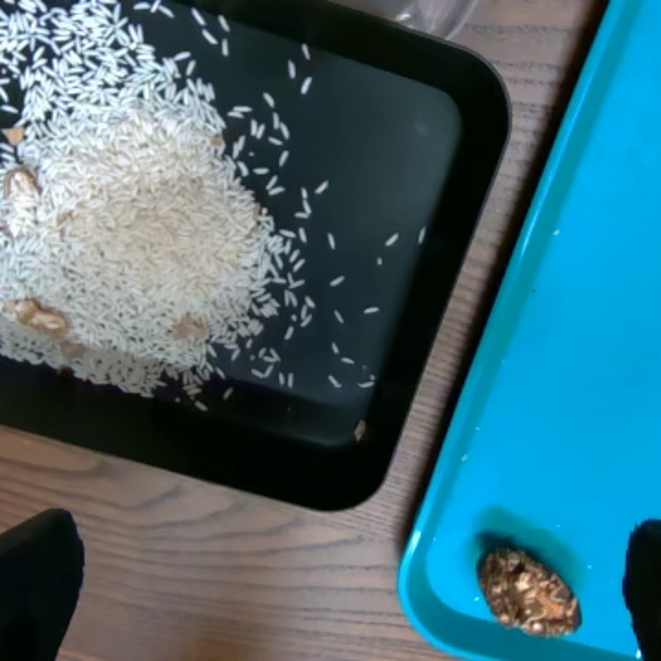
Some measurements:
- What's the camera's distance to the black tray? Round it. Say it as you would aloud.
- Nine inches.
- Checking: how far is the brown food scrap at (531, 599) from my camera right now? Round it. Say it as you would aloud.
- Eleven inches.
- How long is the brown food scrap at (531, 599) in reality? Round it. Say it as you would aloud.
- Two inches.
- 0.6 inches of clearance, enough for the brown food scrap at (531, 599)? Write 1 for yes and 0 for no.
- 0
